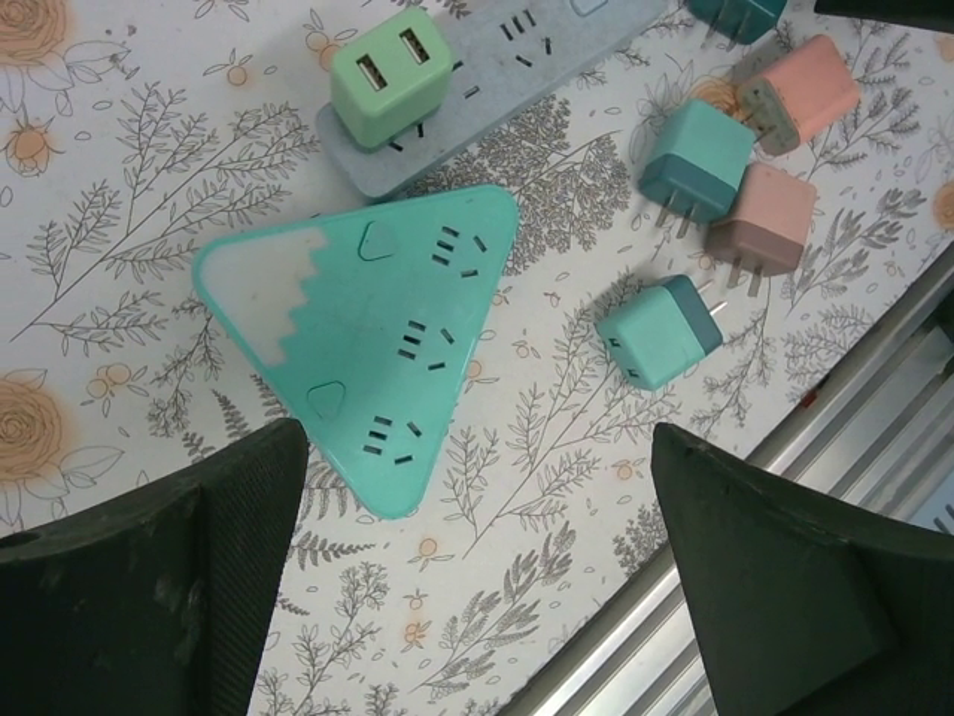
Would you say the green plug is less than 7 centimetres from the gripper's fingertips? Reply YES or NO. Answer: NO.
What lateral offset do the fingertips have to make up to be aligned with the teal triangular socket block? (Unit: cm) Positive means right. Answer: -4.7
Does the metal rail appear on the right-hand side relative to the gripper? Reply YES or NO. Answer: YES.
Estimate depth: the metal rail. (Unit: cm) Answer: 32.8
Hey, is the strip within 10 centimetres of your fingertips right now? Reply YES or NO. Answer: NO.
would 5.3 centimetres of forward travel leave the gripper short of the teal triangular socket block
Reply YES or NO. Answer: YES.
